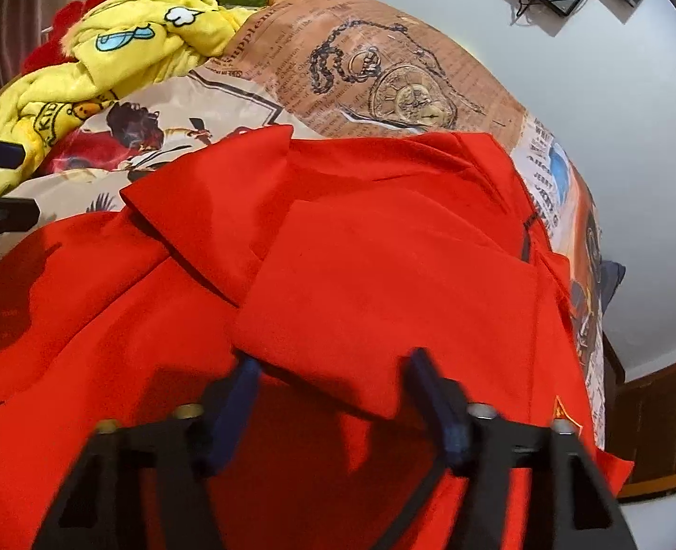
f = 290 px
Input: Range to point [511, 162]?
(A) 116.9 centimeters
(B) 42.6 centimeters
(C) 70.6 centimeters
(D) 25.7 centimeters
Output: (D) 25.7 centimeters
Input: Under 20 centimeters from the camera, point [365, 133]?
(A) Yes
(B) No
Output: (B) No
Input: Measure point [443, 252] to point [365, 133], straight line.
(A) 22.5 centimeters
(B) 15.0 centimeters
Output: (A) 22.5 centimeters
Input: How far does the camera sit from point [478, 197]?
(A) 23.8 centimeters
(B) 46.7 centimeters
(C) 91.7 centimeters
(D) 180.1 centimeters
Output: (A) 23.8 centimeters
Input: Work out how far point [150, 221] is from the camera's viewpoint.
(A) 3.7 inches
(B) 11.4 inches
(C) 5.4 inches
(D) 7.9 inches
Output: (C) 5.4 inches
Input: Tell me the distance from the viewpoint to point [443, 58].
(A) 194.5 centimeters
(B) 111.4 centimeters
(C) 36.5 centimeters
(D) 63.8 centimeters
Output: (C) 36.5 centimeters
